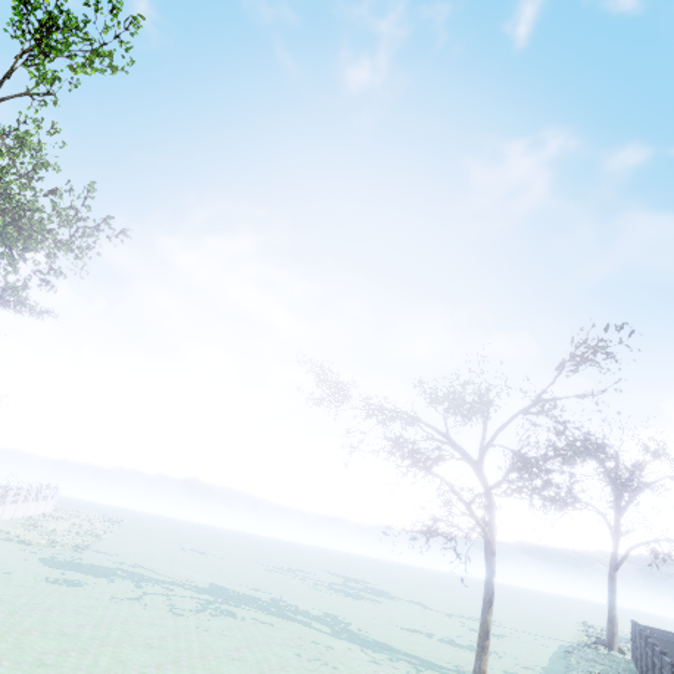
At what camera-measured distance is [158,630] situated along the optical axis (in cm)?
1542

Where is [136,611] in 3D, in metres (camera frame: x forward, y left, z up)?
(17.10, 7.66, -10.44)

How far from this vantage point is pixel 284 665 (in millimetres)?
14803

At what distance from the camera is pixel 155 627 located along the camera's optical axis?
51.4 ft

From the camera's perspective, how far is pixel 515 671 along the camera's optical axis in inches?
860

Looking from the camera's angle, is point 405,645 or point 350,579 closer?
point 405,645

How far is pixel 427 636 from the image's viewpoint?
26.0 metres

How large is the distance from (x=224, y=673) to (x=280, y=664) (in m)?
2.53

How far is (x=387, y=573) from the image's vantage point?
2466 inches

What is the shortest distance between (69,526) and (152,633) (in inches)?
1139

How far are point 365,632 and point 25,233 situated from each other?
3354cm

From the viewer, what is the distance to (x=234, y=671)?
1327 cm

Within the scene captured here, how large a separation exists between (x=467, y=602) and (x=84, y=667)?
149ft

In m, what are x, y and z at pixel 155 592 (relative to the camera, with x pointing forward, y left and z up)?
(20.90, 8.44, -11.83)

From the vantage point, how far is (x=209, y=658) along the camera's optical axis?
13.9m

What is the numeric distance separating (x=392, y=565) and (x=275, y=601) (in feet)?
199

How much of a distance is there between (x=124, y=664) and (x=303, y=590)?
22705 millimetres

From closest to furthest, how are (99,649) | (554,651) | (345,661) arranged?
(99,649) → (345,661) → (554,651)

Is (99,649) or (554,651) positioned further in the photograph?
(554,651)

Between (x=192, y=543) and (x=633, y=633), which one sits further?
(x=192, y=543)

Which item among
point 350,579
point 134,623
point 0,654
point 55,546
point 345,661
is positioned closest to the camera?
point 0,654

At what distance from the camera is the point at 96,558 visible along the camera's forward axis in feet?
86.8

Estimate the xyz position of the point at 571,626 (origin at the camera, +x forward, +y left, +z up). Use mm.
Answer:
(45389, -21960, -27483)
